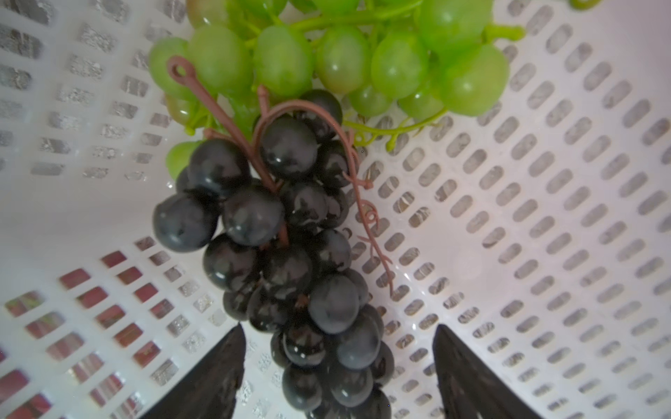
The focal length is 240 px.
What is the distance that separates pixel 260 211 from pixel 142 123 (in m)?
0.08

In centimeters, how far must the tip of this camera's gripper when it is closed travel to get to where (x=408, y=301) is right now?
4.6

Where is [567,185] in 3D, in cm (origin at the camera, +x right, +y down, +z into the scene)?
(9.4, -0.8, 9.5)

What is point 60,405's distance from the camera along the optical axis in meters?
0.08

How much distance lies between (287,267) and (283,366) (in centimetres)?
4.5

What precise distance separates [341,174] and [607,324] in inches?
5.18

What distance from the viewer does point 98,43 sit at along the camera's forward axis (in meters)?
0.08

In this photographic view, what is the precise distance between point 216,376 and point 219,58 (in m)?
0.09

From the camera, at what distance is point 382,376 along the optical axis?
0.10 metres

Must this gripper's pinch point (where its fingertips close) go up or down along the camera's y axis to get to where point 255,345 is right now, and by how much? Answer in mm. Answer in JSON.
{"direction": "down", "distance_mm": 30}

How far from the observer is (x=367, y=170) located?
0.362 feet

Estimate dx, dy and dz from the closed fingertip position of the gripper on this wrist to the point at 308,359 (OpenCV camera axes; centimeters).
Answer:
(-1.0, 0.1, -1.0)

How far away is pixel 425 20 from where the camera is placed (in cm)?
6.7

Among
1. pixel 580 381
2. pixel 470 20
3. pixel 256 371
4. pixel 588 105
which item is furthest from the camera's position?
pixel 256 371

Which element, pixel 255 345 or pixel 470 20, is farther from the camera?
pixel 255 345

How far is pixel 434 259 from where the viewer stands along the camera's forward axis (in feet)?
0.37

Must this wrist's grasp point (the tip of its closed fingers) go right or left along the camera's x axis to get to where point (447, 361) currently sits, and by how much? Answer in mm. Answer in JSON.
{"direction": "right", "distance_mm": 37}

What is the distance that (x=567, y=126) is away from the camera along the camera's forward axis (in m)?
0.09

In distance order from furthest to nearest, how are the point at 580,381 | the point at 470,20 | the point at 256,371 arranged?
1. the point at 256,371
2. the point at 580,381
3. the point at 470,20

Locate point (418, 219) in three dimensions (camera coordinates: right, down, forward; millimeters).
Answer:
(39, 6, 111)

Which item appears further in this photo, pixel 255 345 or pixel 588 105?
pixel 255 345

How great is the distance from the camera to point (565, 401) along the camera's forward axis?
0.12m

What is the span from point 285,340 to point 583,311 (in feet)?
0.42

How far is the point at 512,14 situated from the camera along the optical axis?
0.09 metres

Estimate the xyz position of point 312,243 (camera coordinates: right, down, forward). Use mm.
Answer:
(-9, 13, 87)

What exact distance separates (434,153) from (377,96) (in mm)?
36

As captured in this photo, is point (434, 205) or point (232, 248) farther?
point (434, 205)
